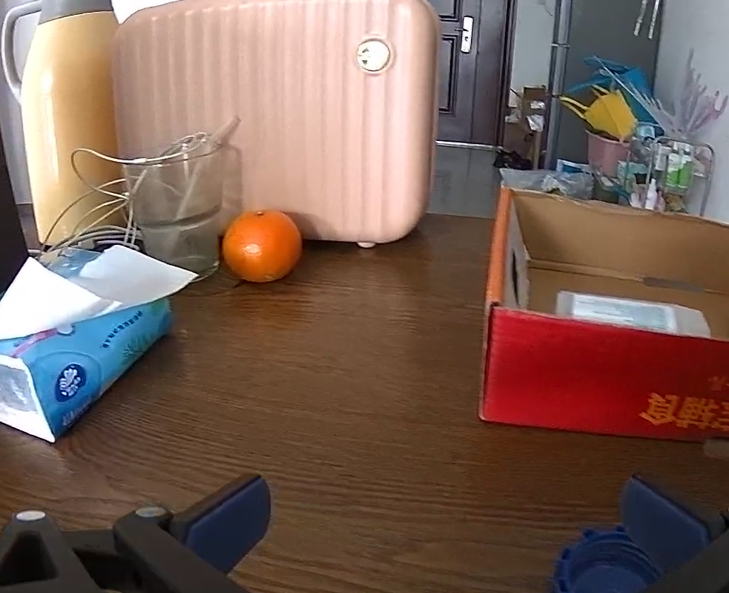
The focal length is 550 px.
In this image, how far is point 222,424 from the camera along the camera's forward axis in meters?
0.293

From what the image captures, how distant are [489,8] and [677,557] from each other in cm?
476.3

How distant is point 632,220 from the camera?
432 millimetres

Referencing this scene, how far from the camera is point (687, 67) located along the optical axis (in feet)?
6.681

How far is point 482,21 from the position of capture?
4.146 metres

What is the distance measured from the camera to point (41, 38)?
18.67 inches

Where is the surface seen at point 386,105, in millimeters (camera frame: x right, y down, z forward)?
(15, -156, 437)

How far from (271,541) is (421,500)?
7.1 centimetres

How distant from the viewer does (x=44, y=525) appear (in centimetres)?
8.1

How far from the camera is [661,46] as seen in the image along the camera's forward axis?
2.389m

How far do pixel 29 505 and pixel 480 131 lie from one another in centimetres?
472.4

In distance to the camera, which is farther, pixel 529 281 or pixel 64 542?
pixel 529 281

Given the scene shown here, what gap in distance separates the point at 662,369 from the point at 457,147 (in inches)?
177.72

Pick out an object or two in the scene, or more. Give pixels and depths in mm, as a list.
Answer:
- case [280,107]: 451 mm
- red box [688,381]: 243 mm
- blue cap [592,577]: 187 mm

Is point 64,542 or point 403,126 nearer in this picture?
point 64,542

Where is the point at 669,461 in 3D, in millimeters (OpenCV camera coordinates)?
(159, 86, 252)

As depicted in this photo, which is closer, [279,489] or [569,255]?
[279,489]

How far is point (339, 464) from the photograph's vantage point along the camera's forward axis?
26.6 cm
